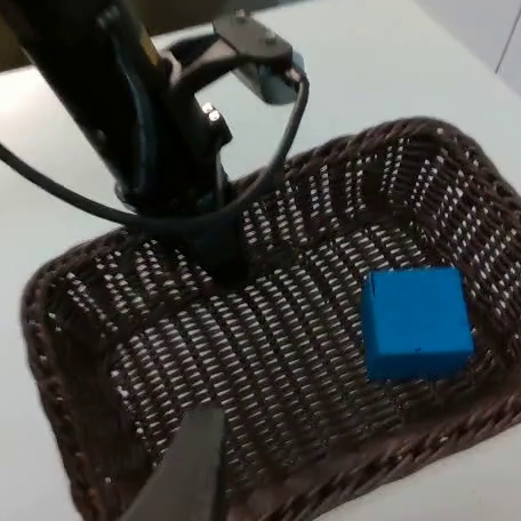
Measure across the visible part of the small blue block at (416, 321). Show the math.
Actual size: about 7.8 cm
Edges: (414, 270), (420, 377)
Apparent size = sqrt((420 - 414)^2 + (377 - 270)^2) = 107 px
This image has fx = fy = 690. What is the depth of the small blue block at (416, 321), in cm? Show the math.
Distance from the camera = focal length * actual size / apparent size = 690 * 7.8 / 107 = 50.3 cm
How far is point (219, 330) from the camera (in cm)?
55.3
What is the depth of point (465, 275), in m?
0.554
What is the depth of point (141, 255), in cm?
51.1
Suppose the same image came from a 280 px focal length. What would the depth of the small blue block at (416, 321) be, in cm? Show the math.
Distance from the camera = focal length * actual size / apparent size = 280 * 7.8 / 107 = 20.4 cm
